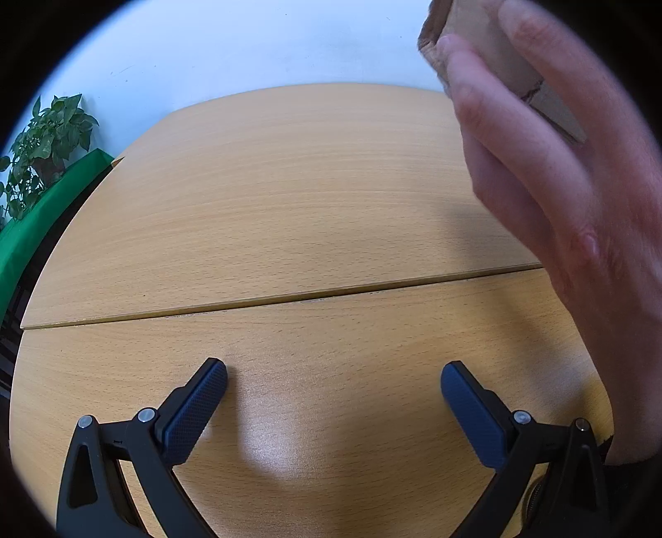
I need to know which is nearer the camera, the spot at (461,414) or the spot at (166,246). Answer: I'd say the spot at (461,414).
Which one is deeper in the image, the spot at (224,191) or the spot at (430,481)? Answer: My answer is the spot at (224,191).
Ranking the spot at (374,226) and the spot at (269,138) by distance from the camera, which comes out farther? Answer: The spot at (269,138).
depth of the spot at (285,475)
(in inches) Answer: About 3.4 inches.
